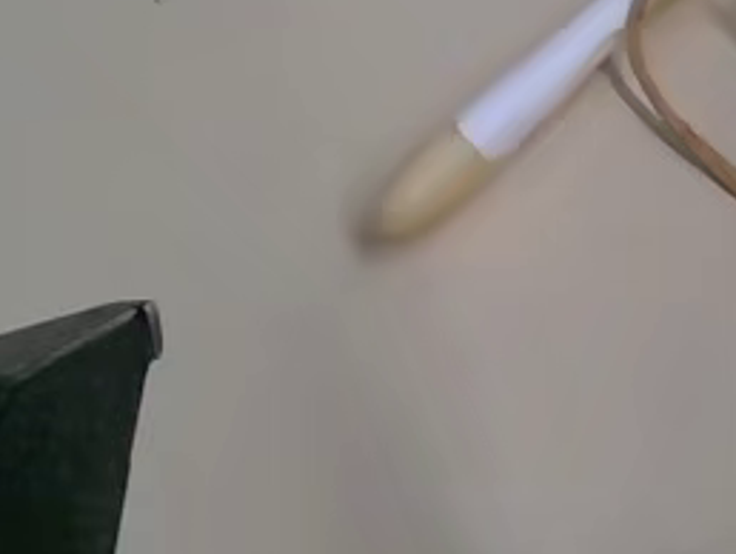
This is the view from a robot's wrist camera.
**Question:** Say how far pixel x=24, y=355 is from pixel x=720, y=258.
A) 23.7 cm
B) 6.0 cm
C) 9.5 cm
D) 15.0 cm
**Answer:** D)

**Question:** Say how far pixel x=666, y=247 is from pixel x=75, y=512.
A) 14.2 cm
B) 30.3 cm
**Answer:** A)

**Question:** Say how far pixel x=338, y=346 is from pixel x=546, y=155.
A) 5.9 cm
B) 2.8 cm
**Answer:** A)

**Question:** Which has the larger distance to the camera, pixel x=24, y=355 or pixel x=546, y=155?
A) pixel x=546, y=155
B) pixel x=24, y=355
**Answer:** A)

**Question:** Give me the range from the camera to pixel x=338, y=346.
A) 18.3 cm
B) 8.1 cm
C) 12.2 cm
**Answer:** A)

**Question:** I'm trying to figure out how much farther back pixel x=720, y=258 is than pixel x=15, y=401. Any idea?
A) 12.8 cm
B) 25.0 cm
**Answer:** A)

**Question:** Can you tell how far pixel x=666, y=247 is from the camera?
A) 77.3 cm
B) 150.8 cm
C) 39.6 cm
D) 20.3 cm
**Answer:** D)

